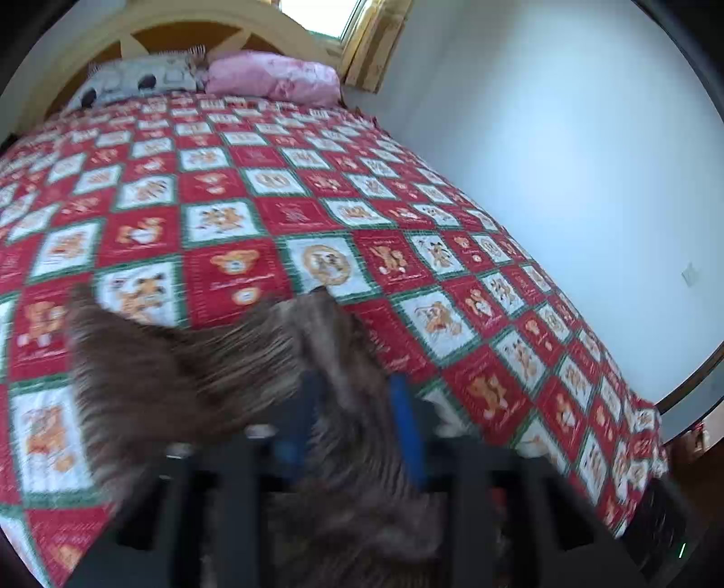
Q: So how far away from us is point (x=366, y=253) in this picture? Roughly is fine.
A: 0.33 meters.
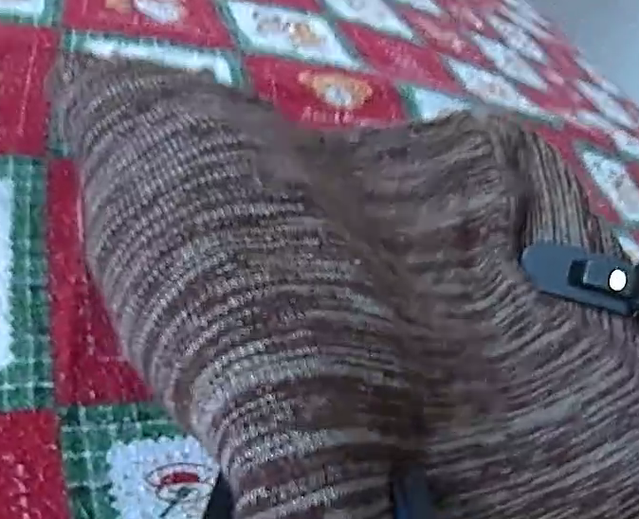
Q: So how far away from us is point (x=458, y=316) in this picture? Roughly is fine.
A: 0.18 meters.
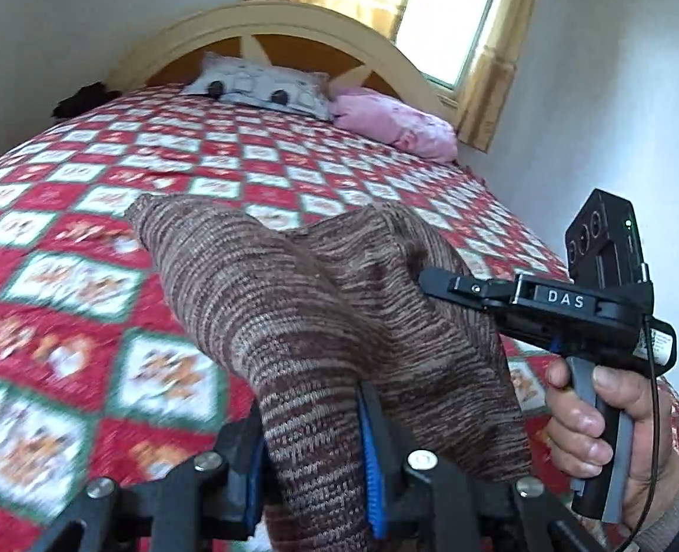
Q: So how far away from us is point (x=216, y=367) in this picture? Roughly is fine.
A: 0.28 meters.
